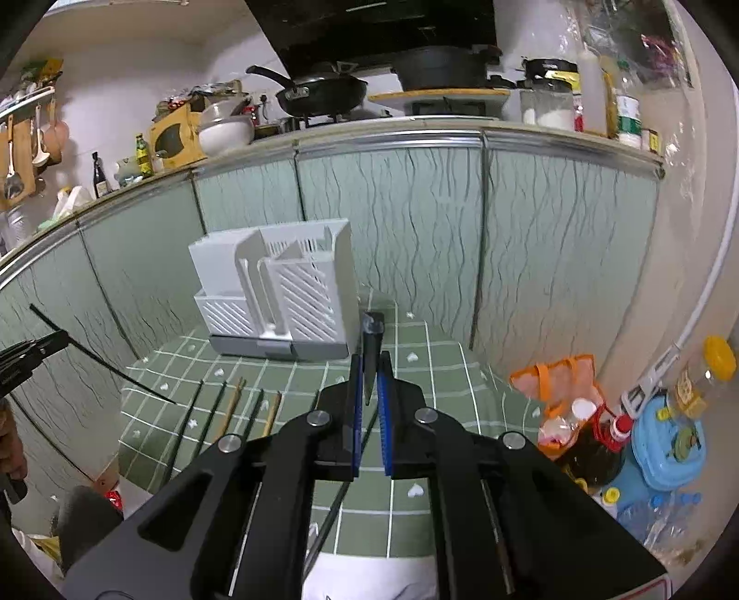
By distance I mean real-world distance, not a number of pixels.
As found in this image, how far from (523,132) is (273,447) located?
605 mm

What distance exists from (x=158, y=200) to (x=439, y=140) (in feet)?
2.71

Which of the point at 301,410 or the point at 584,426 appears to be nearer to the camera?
the point at 301,410

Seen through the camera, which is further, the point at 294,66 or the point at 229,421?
the point at 294,66

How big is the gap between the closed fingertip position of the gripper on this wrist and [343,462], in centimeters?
6.3

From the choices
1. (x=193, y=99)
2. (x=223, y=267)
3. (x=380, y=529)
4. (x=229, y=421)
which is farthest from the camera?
(x=193, y=99)

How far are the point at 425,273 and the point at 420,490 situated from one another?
52.1 cm

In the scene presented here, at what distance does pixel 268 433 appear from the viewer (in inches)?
11.59

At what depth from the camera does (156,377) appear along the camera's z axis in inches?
14.72

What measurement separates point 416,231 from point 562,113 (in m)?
0.45

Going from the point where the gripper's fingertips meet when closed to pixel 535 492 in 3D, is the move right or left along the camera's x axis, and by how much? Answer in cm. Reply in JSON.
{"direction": "right", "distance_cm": 3.9}

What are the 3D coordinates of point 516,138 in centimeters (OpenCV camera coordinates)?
(29.1, -30.5, 43.3)

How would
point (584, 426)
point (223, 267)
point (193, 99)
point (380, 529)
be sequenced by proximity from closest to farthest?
1. point (380, 529)
2. point (223, 267)
3. point (584, 426)
4. point (193, 99)

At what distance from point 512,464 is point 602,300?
2.303 ft

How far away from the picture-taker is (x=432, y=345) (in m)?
0.41

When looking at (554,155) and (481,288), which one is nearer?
(554,155)

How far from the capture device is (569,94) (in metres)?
0.38

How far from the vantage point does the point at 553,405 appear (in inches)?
20.55

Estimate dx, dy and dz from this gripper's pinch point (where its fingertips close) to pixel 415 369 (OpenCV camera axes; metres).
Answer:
(0.066, 0.064, 0.246)

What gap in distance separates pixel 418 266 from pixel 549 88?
54.8cm

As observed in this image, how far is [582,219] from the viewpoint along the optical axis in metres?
0.45

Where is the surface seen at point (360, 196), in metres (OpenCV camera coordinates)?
(-0.014, -0.231, 0.639)

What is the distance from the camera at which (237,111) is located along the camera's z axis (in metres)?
0.66

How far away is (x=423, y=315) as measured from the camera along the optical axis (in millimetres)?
744

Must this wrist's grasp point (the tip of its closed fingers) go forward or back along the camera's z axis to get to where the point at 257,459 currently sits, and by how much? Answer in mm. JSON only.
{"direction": "back", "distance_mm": 62}

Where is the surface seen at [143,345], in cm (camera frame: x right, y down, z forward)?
(-71.2, 16.1, 69.1)

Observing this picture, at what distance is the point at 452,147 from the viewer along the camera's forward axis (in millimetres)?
504
